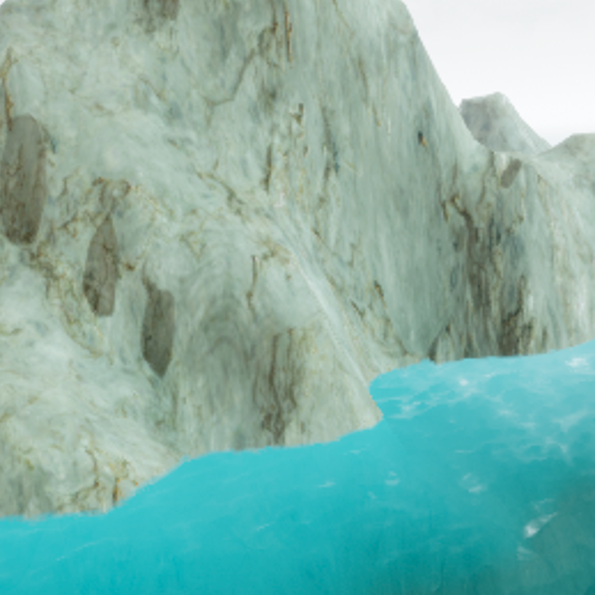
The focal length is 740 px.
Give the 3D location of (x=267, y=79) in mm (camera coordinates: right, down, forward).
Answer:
(-650, -5976, 23314)

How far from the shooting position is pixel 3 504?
15.6 meters

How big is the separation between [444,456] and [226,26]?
1375 cm

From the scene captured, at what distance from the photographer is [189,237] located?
19755mm

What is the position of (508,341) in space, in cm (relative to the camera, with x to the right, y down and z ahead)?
(698, 144, 2373)

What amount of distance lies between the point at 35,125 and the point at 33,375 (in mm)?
6989

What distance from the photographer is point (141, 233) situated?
64.5 feet

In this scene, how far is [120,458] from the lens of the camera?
16.6m

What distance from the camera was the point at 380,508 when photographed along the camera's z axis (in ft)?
60.2

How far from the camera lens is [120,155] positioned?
2066 centimetres

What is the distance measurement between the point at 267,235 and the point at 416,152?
6528 mm

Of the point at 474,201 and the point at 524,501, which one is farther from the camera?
the point at 474,201

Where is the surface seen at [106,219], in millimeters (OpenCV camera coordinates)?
(-4541, -1699, 19843)

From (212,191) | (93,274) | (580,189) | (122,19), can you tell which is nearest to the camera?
(93,274)

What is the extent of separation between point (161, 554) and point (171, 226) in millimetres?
8472

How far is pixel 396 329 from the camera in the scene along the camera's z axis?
23.8 m

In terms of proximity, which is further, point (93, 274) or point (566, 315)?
point (566, 315)

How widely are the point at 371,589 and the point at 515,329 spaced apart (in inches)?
404

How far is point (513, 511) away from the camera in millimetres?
20500

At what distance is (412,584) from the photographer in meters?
18.5

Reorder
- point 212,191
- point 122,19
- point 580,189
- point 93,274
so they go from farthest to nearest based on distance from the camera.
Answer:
point 580,189 > point 122,19 > point 212,191 > point 93,274

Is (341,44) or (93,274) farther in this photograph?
(341,44)

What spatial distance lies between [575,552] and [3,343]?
17.4 m
